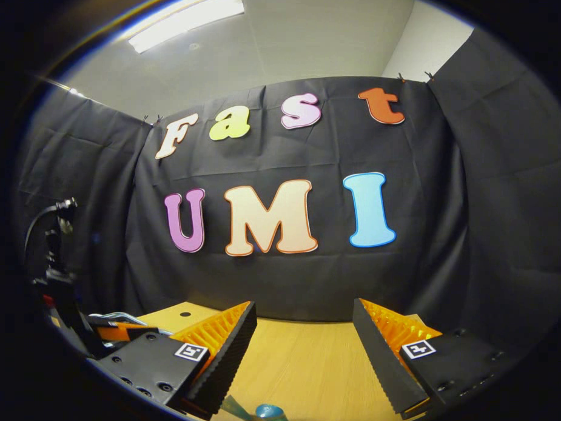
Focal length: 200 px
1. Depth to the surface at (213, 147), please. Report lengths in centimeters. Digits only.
93.4
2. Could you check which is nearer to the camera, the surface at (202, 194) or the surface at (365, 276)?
surface at (365, 276)
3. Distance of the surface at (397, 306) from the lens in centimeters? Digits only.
58.2
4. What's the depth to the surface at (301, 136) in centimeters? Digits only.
82.6
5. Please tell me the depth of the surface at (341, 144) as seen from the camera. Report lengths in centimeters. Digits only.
76.0
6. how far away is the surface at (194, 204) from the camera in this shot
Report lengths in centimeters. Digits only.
84.3
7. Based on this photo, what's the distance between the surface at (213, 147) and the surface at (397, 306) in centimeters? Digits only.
119.4
